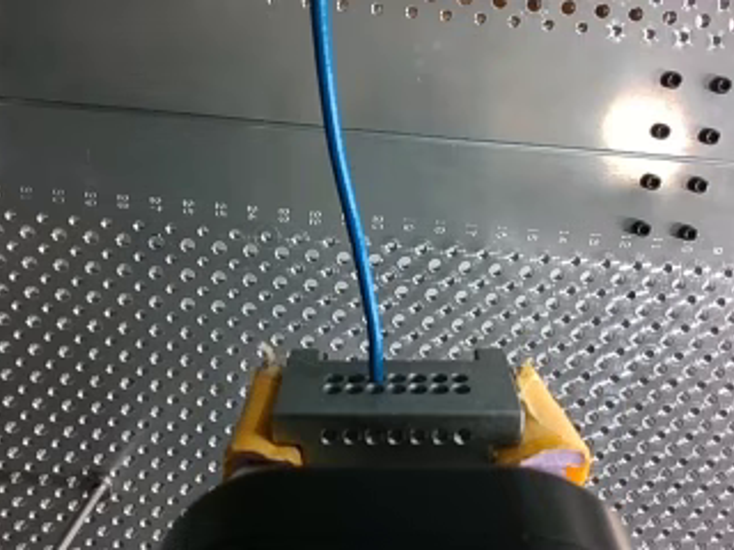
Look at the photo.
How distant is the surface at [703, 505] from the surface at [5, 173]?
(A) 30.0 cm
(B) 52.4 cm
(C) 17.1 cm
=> (B)
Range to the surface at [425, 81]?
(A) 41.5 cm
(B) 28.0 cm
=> (A)
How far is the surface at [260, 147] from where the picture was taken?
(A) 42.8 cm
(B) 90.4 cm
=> (A)
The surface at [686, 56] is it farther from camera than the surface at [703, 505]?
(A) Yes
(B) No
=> (B)
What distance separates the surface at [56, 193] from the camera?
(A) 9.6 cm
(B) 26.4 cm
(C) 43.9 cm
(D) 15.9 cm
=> (C)
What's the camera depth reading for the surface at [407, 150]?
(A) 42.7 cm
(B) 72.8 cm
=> (A)
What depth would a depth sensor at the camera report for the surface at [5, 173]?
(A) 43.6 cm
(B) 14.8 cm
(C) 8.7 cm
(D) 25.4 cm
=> (A)
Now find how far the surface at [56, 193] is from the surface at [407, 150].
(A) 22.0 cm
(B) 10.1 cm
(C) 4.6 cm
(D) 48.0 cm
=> (A)
